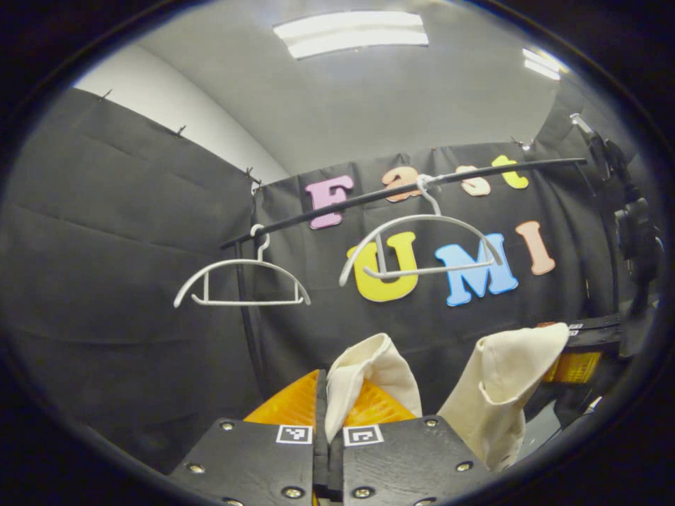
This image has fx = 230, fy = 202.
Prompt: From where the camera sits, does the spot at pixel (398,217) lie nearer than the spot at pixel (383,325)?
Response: no

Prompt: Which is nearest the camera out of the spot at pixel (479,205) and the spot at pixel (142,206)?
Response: spot at pixel (142,206)

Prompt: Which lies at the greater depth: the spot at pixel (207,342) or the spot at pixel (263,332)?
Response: spot at pixel (263,332)

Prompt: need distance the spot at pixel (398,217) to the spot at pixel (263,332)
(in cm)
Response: 92.0

